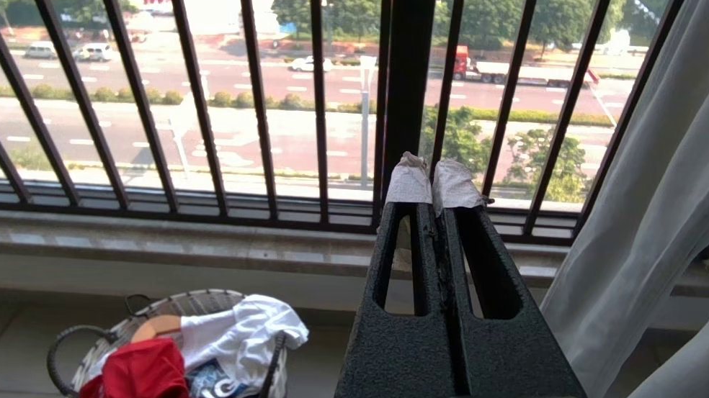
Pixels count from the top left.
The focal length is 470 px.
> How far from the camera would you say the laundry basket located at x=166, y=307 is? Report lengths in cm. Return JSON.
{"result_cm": 100.3}
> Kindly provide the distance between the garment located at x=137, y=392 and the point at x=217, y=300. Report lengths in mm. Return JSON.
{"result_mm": 273}
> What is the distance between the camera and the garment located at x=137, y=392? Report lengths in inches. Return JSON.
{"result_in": 30.3}
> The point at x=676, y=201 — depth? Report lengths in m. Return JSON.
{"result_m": 0.472}
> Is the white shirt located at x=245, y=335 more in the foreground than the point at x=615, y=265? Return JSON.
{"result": false}
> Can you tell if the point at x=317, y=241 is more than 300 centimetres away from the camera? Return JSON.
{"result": false}
